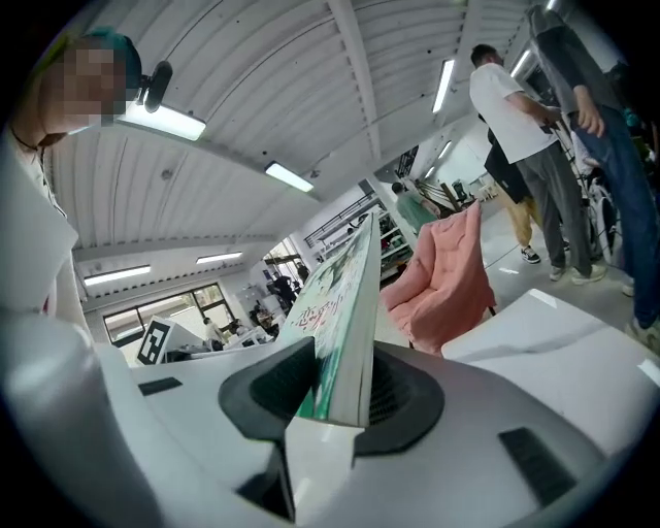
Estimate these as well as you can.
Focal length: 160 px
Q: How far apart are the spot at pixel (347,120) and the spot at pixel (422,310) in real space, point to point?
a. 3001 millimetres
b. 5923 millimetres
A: a. 3001 millimetres
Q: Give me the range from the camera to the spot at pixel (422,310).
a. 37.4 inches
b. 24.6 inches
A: b. 24.6 inches
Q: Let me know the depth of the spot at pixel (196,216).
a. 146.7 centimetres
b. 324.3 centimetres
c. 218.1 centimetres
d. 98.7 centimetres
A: c. 218.1 centimetres
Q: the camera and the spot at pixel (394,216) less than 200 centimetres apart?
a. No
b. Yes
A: a. No
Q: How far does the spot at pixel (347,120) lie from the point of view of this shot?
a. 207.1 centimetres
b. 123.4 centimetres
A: a. 207.1 centimetres
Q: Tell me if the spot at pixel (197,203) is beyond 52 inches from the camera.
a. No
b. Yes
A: b. Yes
